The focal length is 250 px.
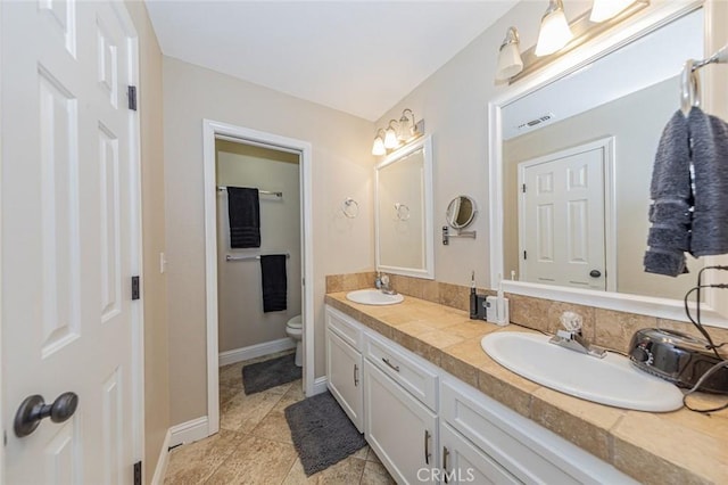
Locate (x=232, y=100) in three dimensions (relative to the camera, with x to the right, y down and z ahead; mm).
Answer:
(-934, -1007, 1803)

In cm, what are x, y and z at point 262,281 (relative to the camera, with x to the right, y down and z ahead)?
(-116, 45, 289)

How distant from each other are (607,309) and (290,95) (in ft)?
7.69

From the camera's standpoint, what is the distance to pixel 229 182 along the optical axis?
107 inches

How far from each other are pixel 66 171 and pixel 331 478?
1.70 meters

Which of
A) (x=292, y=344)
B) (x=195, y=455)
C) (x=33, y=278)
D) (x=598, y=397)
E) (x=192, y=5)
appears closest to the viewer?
(x=33, y=278)

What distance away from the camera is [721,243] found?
2.06 ft

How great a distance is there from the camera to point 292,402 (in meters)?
2.00

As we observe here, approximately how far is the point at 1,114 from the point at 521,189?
1.70m

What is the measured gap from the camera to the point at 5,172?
459 millimetres

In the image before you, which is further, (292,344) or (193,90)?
(292,344)

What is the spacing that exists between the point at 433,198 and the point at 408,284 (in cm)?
70

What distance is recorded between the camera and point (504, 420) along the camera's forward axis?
31.2 inches

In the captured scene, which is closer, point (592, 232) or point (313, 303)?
point (592, 232)

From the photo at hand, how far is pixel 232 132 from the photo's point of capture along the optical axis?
5.87ft

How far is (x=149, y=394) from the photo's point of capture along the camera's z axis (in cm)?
119

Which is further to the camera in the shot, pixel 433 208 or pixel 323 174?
pixel 323 174

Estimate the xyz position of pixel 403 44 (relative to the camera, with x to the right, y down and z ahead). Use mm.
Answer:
(239, -1202, 1544)

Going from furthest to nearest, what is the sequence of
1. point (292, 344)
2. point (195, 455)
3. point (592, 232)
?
point (292, 344) → point (195, 455) → point (592, 232)

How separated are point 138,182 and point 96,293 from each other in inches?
21.0

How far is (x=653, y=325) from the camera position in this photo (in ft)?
2.94

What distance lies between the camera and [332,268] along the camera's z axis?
2.20m

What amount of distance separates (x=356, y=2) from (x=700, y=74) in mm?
1373
